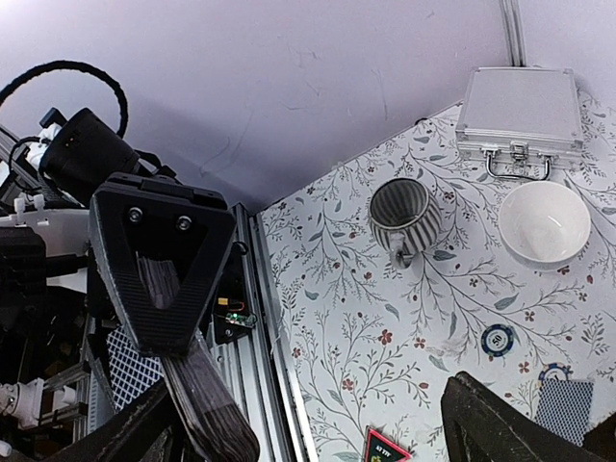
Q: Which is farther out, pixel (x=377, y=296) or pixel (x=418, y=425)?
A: pixel (x=377, y=296)
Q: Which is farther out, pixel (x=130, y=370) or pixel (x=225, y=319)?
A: pixel (x=225, y=319)
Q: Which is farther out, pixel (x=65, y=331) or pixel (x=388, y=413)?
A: pixel (x=65, y=331)
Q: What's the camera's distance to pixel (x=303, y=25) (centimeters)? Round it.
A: 49 cm
